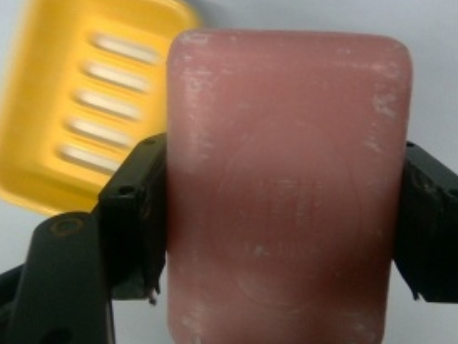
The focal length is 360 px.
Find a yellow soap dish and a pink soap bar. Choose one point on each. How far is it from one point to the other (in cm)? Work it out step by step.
Yellow soap dish: at (82, 99), depth ≈ 21.4 cm
Pink soap bar: at (290, 99), depth ≈ 6.7 cm
Difference in the image plane ≈ 10.2 cm
Depth difference = 21.4 - 6.7 = 14.7 cm
Straight-line distance = √(difference in the image plane² + depth difference²) = √(10.2² + 14.7²) = 17.9 cm
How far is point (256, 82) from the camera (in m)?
0.066
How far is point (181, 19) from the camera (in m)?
0.187
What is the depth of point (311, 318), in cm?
7.3
